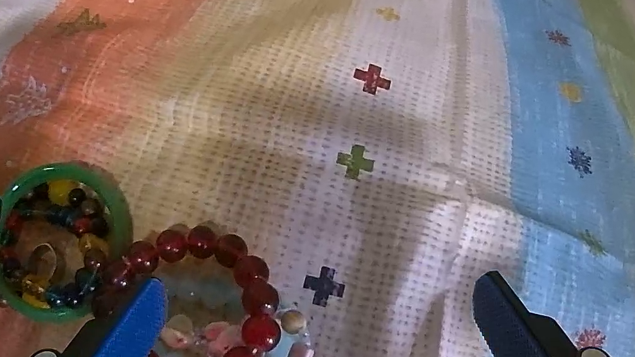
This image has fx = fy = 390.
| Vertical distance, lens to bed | 0.15 m |
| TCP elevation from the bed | 0.02 m |
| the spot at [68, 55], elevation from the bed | 0.00 m |
